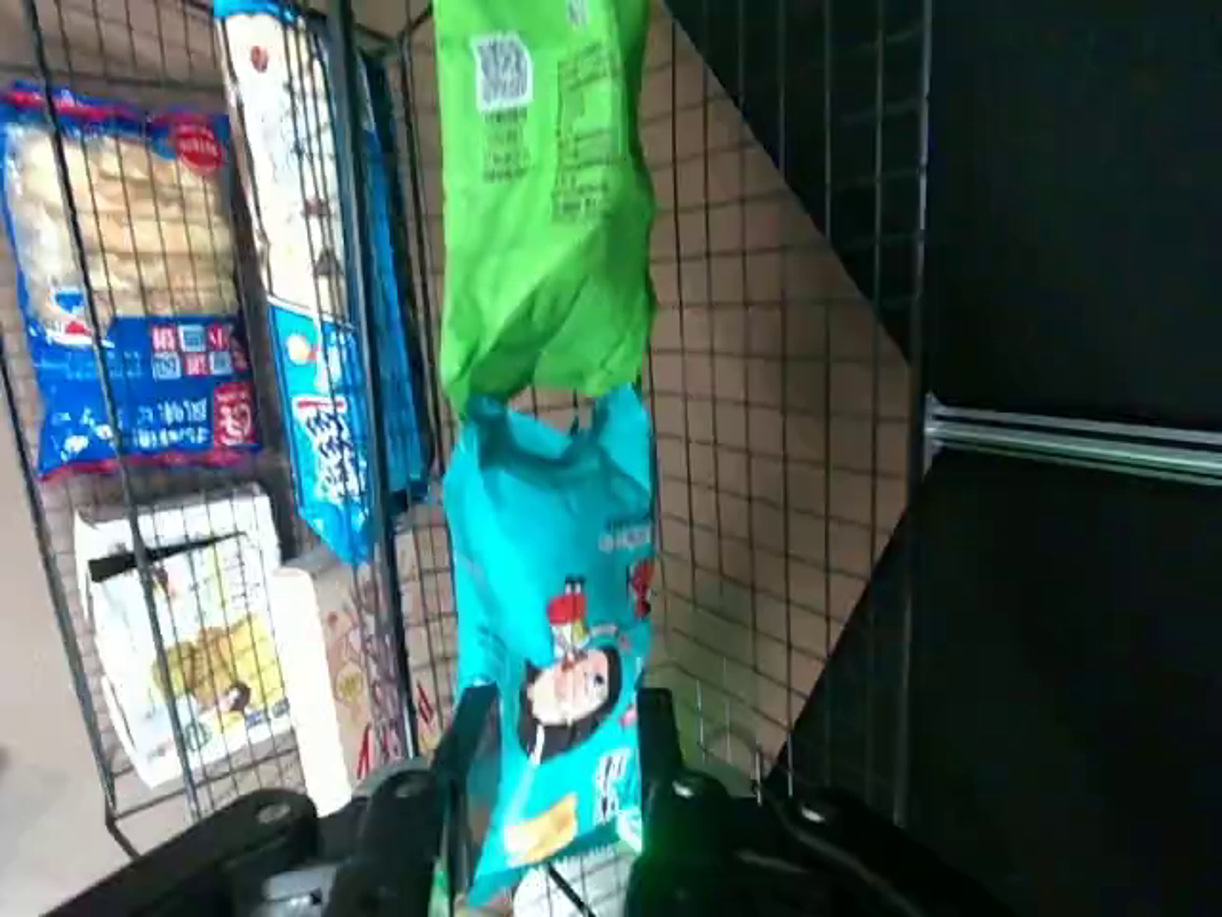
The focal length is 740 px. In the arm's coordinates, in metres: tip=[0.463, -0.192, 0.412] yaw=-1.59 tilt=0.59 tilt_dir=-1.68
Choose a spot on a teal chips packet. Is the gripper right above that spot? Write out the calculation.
Teal chips packet: at (554, 631)
Spot straight below the gripper: (537, 691)
Offset right in the picture ≈ 0.004 m
Offset up in the picture ≈ 0.014 m
Picture right, in the arm's axes = (cos(yaw), sin(yaw)) = (cos(-1.59), sin(-1.59)) = (-0.019, -1.000)
Picture up, in the arm's axes = (-sin(yaw), cos(yaw)) = (1.000, -0.019)
Move = offset right * picture right + offset up * picture up = 0.004 * (-0.019, -1.000) + 0.014 * (1.000, -0.019) = (0.014, -0.004) m
Target = tip + move = (0.463, -0.192) + (0.014, -0.004) = (0.477, -0.196) m
Distance to move = sqrt(0.014^2 + (-0.004)^2) = 0.015 m
Lined up (within 0.02 m)? 0.015 < 0.02, so yes
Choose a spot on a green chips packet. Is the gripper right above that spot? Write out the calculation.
Green chips packet: at (547, 191)
Spot straight below the gripper: (537, 691)
Offset right in the picture ≈ 0.009 m
Offset up in the picture ≈ 0.111 m
Picture right, in the arm's axes = (cos(yaw), sin(yaw)) = (cos(-1.59), sin(-1.59)) = (-0.019, -1.000)
Picture up, in the arm's axes = (-sin(yaw), cos(yaw)) = (1.000, -0.019)
Move = offset right * picture right + offset up * picture up = 0.009 * (-0.019, -1.000) + 0.111 * (1.000, -0.019) = (0.111, -0.011) m
Target = tip + move = (0.463, -0.192) + (0.111, -0.011) = (0.574, -0.203) m
Distance to move = sqrt(0.111^2 + (-0.011)^2) = 0.112 m
Lined up (within 0.02 m)? 0.112 >= 0.02, so no
